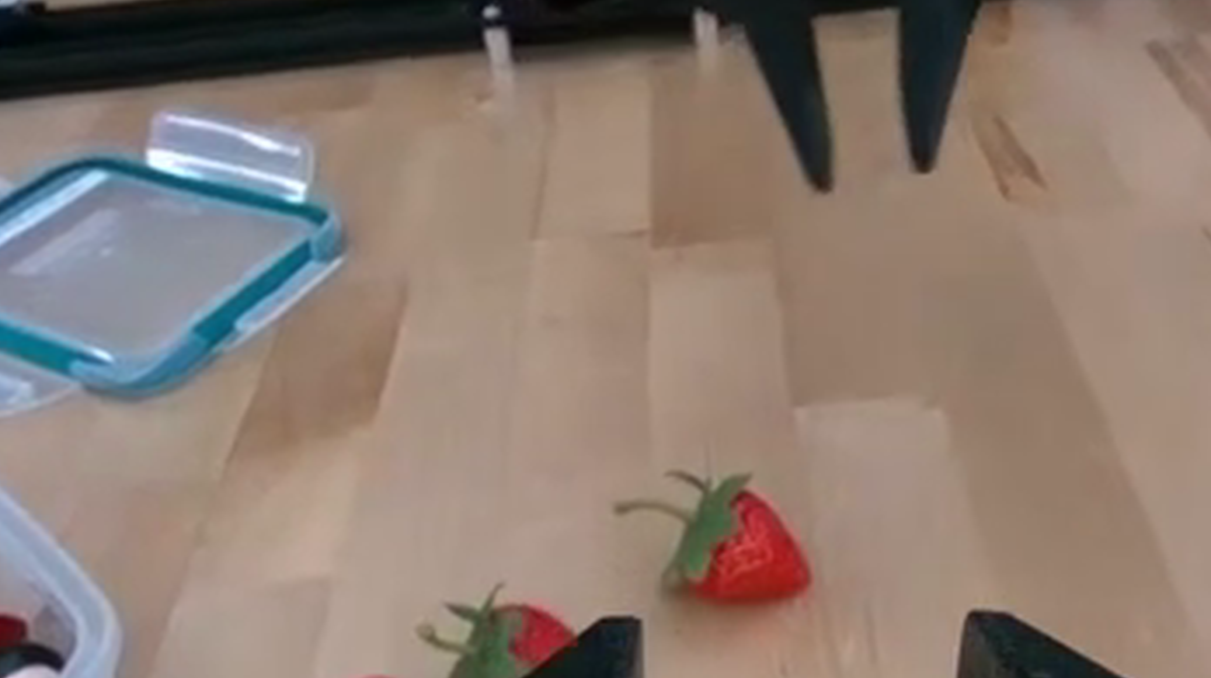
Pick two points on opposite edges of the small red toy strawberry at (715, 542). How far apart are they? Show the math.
Physical size ≈ 3.4 cm
Endpoints: (667, 577), (769, 505)
Size in the image = √((769 - 667)² + (577 - 505)²) = 125 px
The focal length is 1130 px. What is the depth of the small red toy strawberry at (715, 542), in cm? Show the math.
Distance from the camera = focal length · physical size / size in the image = 1130 · 3.4 / 125 = 30.7 cm
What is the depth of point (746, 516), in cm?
30.5
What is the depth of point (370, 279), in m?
0.440
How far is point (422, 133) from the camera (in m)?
0.527
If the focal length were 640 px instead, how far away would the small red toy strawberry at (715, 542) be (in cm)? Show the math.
Distance from the camera = focal length · physical size / size in the image = 640 · 3.4 / 125 = 17.4 cm
